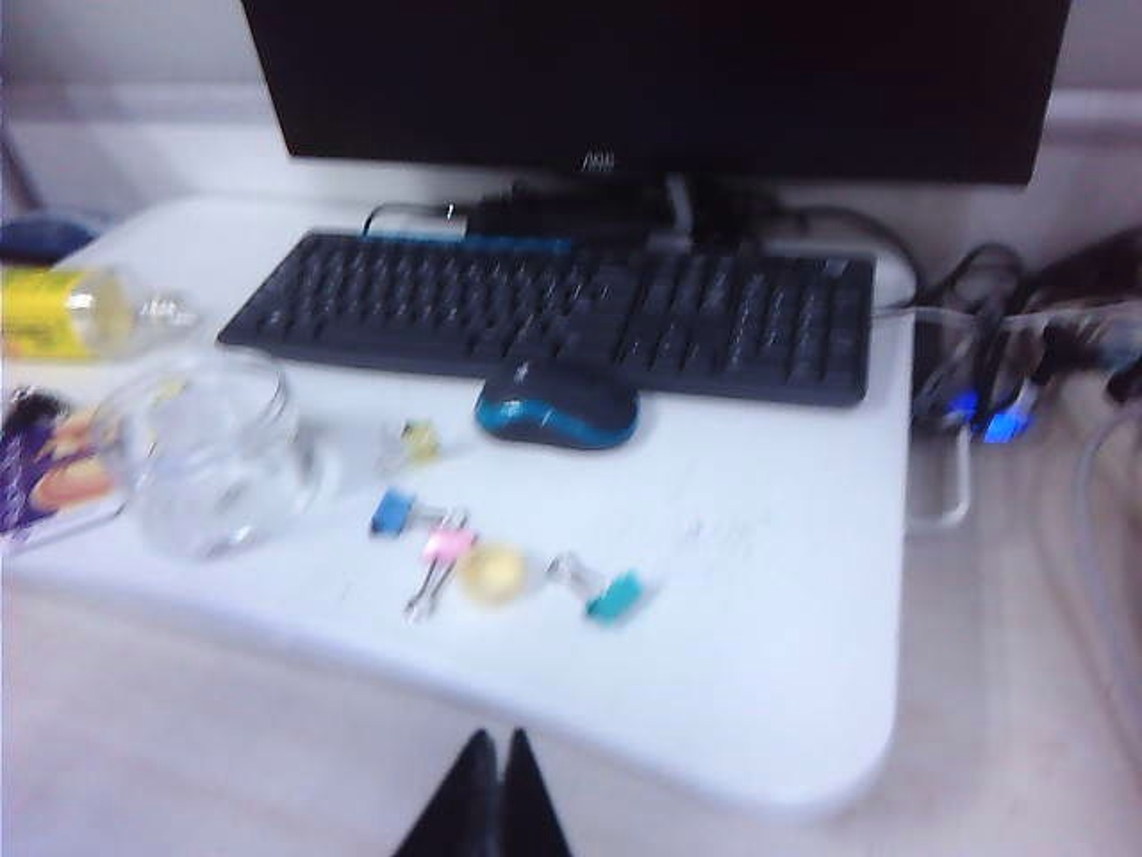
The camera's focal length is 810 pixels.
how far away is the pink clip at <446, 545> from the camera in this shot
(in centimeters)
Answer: approximately 41.1 cm
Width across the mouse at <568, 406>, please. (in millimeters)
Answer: approximately 49 mm
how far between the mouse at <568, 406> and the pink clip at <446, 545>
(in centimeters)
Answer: approximately 10.5 cm
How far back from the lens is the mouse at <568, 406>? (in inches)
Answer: approximately 18.0 in
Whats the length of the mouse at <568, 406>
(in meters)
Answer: approximately 0.093 m
